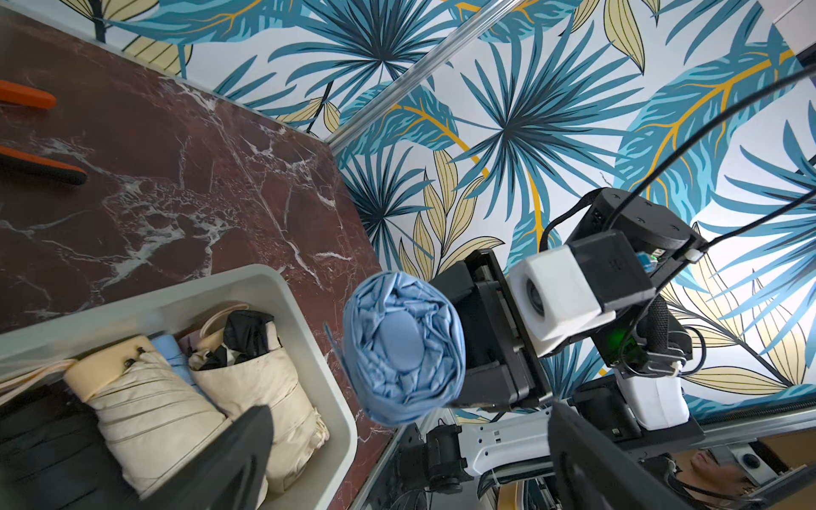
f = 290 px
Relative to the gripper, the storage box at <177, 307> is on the left.
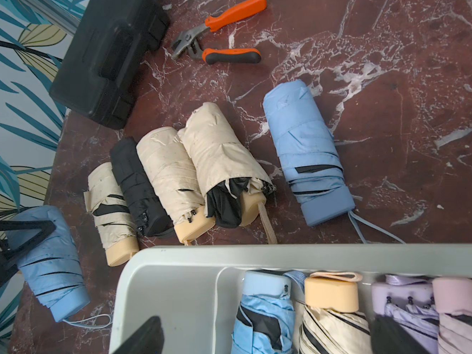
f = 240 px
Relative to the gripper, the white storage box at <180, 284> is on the left.
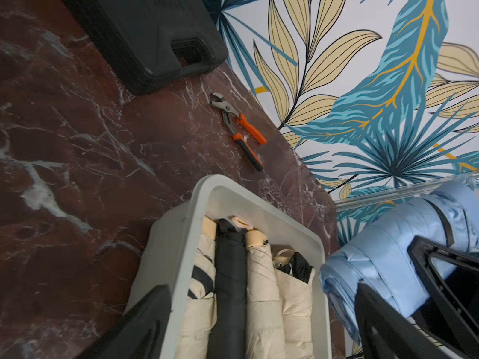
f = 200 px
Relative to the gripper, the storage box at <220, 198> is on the left.
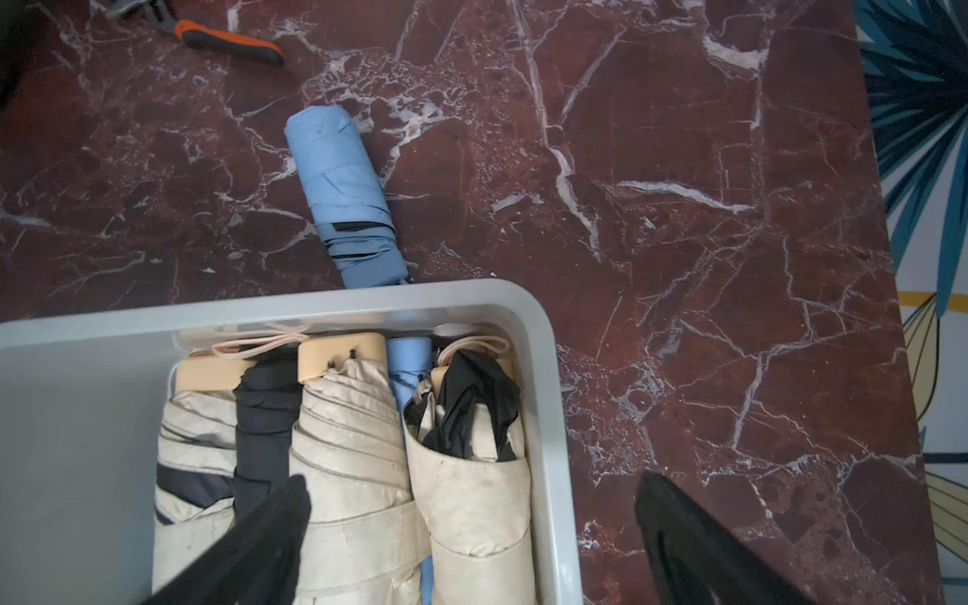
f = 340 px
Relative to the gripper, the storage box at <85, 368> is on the left.
